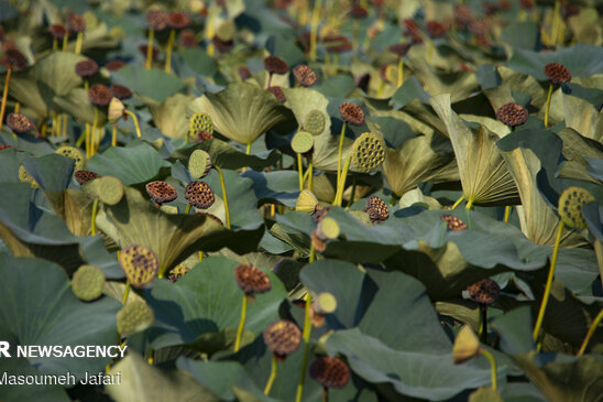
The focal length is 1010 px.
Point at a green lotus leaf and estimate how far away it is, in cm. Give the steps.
Position in the image: (208, 306)
Endpoints: (155, 315), (285, 295)
Apparent size = √((285 - 155)² + (315 - 295)²) = 132 px
Actual size ≈ 30.9 cm
Distance from the camera = focal length × actual size / apparent size = 1010 × 30.9 / 132 = 236.4 cm
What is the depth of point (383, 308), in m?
2.342
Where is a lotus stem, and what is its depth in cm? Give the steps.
Position in the image: (548, 283)
Endpoints: (535, 340), (562, 221)
Apparent size = √((562 - 535)² + (340 - 221)²) = 122 px
Actual size ≈ 28.5 cm
Distance from the camera = focal length × actual size / apparent size = 1010 × 28.5 / 122 = 235.9 cm
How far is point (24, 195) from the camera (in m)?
2.449
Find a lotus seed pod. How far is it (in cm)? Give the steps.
Position in the image: (573, 206)
Endpoints: (570, 227), (577, 187)
Apparent size = √((577 - 570)² + (227 - 187)²) = 41 px
Actual size ≈ 9.2 cm
Distance from the camera = focal length × actual size / apparent size = 1010 × 9.2 / 41 = 226.6 cm
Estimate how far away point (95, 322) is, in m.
2.293
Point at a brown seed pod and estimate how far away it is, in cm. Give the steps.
Position in the image: (330, 372)
Endpoints: (309, 366), (349, 379)
Apparent size = √((349 - 309)² + (379 - 366)²) = 42 px
Actual size ≈ 8.6 cm
Distance from the camera = focal length × actual size / apparent size = 1010 × 8.6 / 42 = 206.8 cm
